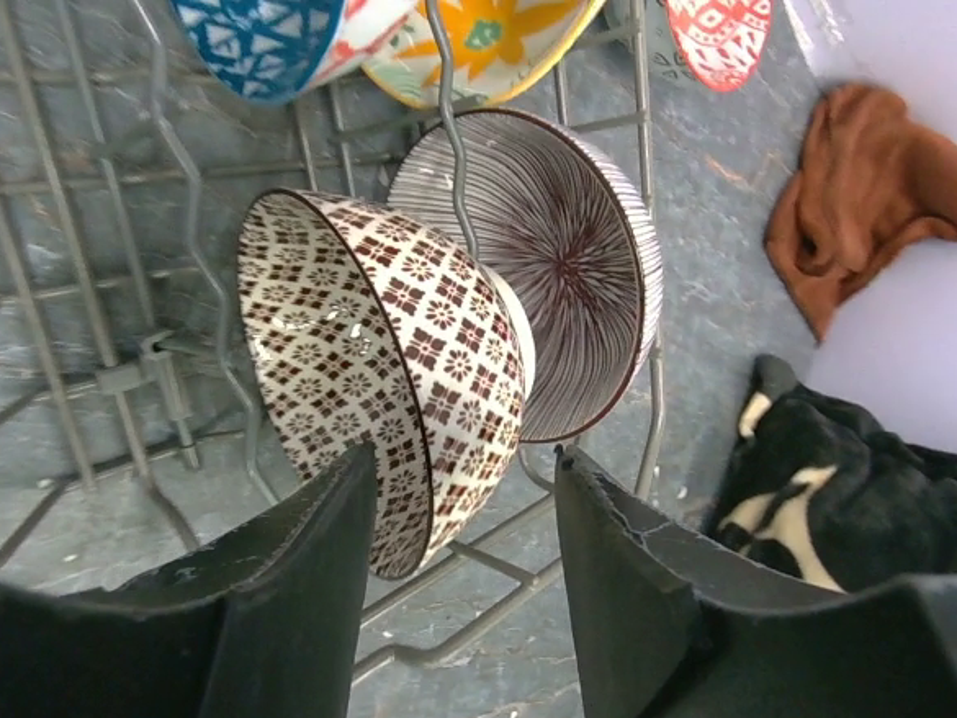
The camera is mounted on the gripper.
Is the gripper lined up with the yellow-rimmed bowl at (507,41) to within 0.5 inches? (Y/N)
N
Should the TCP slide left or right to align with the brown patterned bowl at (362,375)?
Relative to the end effector, the brown patterned bowl at (362,375) falls on the left.
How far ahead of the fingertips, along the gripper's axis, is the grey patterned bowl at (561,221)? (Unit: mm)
Along the gripper's pointing direction, the grey patterned bowl at (561,221) lies ahead of the fingertips by 104 millimetres.
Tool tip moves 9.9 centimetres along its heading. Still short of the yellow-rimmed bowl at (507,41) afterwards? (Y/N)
Y
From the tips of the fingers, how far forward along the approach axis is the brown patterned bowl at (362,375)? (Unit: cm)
The gripper's remaining advance to be level with the brown patterned bowl at (362,375) is 6.7 centimetres.
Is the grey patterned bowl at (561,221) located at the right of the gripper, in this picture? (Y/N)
Y
